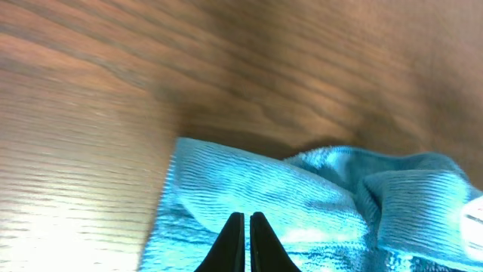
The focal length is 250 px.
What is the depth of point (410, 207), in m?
0.149
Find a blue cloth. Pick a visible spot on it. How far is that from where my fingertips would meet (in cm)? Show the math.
Where the fingertips would meet: pixel (241, 223), depth ≈ 9.5 cm
Blue cloth: pixel (361, 207), depth ≈ 18.0 cm
Ahead = object depth - fingertip depth = 18.0 - 9.5 = 8.5 cm
Right of the fingertips ≈ 8.8 cm
Down from the fingertips ≈ 1.8 cm
Straight-line distance = √(ahead² + right² + down²) = √(8.5² + 8.8² + 1.8²) = 12.4 cm
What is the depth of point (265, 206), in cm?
15.5
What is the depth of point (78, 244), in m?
0.147
